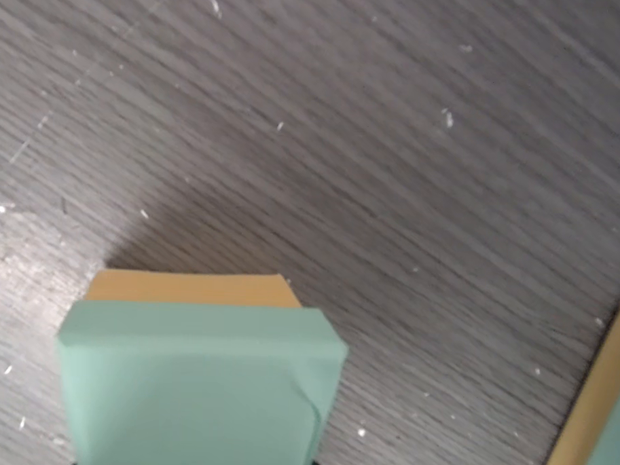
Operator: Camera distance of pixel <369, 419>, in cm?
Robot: 13.8 centimeters from the camera.
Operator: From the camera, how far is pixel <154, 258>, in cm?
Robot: It's 11.3 centimeters away.
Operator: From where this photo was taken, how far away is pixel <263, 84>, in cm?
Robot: The camera is 10.8 centimeters from pixel <263, 84>.
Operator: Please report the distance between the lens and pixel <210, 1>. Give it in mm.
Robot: I'd estimate 101 millimeters.
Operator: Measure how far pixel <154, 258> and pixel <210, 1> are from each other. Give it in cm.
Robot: Somewhere around 6.0 centimeters.
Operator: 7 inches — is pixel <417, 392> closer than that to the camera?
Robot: Yes
